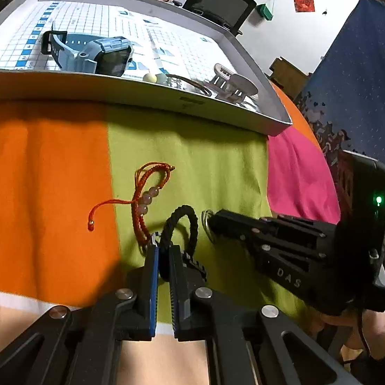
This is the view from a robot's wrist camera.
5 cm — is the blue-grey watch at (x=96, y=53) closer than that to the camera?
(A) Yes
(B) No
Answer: (B)
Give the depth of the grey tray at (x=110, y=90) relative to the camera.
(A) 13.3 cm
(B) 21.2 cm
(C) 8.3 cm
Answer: (A)
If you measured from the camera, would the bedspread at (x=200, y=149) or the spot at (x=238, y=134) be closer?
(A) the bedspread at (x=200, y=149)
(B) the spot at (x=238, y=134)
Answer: (A)
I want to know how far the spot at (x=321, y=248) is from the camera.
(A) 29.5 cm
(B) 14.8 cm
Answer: (B)
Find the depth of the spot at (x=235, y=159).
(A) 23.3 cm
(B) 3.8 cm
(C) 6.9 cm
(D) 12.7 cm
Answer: (A)
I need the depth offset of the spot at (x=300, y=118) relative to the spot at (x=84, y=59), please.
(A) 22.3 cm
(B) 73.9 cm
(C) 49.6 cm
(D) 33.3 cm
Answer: (D)
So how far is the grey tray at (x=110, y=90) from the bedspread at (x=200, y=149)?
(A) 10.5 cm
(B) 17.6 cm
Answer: (A)
